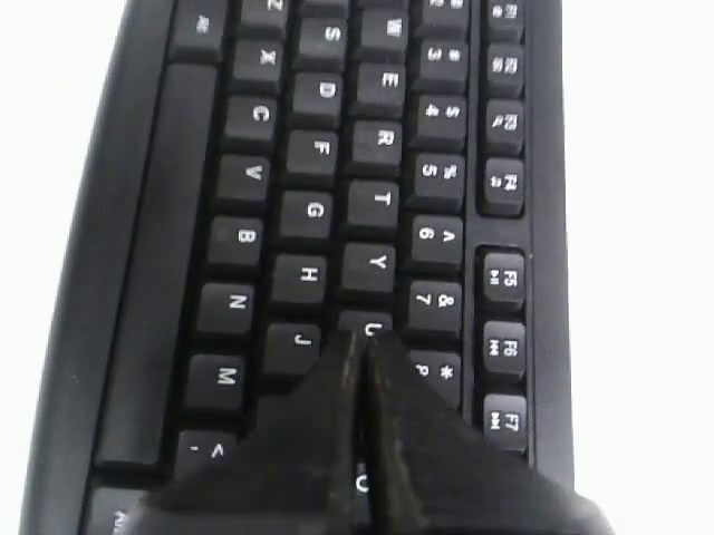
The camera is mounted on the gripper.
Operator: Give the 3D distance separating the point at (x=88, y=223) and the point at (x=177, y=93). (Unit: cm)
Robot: 4.6
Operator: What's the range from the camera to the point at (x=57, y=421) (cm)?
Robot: 14.2
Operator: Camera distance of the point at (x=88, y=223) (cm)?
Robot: 15.8
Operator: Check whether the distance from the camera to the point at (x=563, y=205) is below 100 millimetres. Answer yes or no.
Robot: No
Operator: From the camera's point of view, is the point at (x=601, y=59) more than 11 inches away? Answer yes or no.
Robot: No
